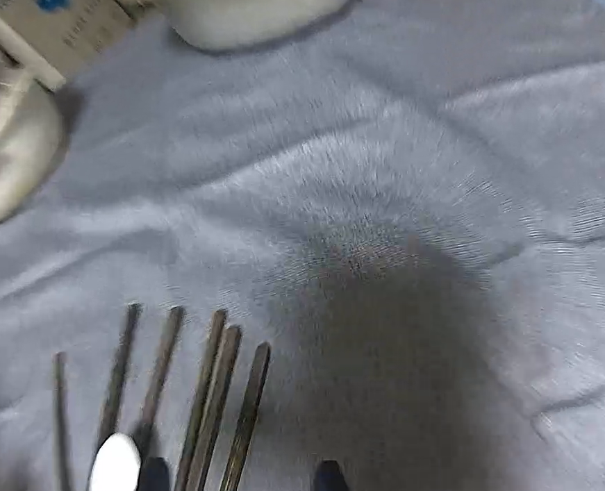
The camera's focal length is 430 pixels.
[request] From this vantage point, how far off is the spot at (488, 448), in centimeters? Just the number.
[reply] 13.9
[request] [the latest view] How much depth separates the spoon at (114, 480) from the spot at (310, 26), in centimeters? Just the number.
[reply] 16.6
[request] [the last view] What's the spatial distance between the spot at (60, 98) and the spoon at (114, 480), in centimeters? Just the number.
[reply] 48.1
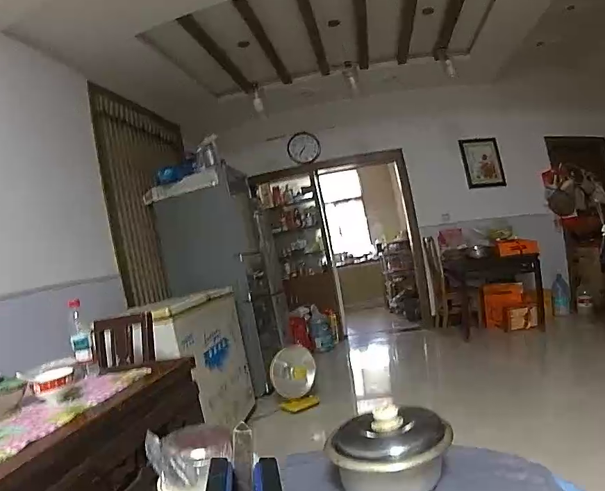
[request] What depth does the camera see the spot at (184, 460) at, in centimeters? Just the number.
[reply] 57.6
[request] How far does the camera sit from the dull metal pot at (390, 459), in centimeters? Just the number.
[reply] 57.9
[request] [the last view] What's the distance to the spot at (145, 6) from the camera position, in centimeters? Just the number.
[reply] 224.5
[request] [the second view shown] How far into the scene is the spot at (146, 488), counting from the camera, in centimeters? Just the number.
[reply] 77.3
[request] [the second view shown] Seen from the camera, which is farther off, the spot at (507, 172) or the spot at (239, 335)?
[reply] spot at (507, 172)
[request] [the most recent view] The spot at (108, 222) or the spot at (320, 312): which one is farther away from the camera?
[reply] spot at (320, 312)
